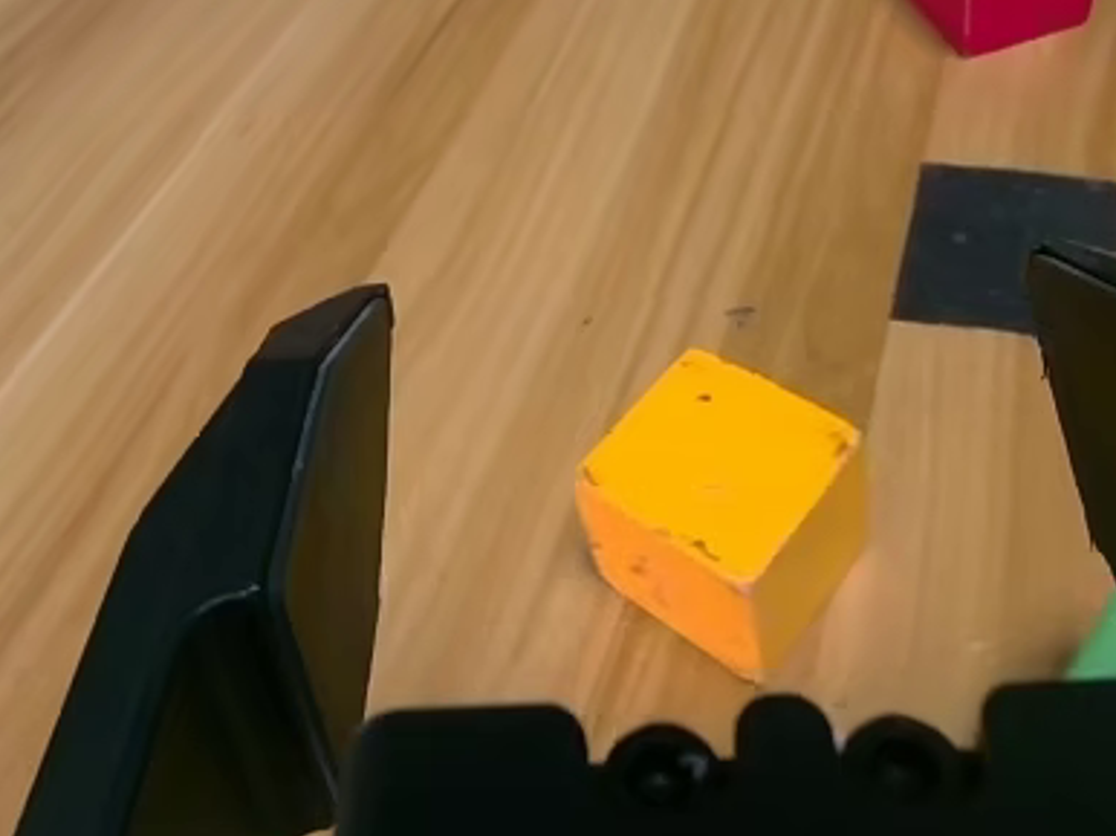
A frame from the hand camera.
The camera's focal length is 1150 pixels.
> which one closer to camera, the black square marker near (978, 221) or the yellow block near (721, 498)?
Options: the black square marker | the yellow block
the yellow block
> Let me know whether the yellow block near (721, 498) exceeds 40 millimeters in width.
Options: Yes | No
Yes
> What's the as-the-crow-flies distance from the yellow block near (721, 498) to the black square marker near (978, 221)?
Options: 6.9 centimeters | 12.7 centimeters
12.7 centimeters
